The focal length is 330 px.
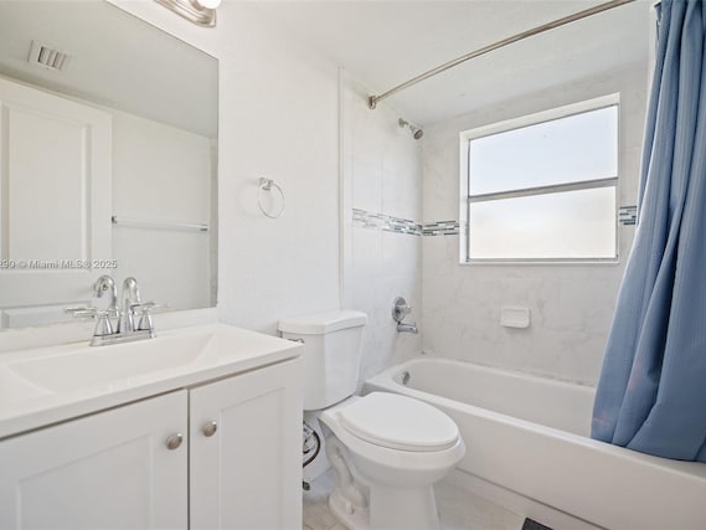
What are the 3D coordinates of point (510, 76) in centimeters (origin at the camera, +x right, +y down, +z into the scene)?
(90, -108, 187)

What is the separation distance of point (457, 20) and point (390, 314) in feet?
5.24

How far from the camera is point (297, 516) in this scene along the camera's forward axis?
0.93 meters

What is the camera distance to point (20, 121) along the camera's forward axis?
2.89ft

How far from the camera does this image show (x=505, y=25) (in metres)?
1.49

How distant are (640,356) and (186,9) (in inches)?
80.2

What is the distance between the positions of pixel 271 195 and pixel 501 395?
1818 millimetres

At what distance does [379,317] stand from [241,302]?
3.19 feet

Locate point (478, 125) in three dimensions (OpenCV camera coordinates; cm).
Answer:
(87, -96, 227)

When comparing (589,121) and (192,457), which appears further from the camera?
(589,121)

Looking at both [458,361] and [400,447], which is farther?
[458,361]

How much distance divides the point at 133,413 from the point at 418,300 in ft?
6.81

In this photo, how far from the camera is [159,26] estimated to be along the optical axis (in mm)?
1141

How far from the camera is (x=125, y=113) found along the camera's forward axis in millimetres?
1082

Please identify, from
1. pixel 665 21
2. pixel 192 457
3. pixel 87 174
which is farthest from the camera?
pixel 665 21

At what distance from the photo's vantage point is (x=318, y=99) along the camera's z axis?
168 cm

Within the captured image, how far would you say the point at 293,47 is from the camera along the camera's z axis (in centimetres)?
155

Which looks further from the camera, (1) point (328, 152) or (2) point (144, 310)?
(1) point (328, 152)

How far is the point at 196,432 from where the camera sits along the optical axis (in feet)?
2.35

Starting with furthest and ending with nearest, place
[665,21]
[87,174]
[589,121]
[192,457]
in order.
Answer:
1. [589,121]
2. [665,21]
3. [87,174]
4. [192,457]

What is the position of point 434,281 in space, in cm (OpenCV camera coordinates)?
(61, 12, 246)

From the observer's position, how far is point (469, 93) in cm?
205

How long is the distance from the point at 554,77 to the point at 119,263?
2.34 metres
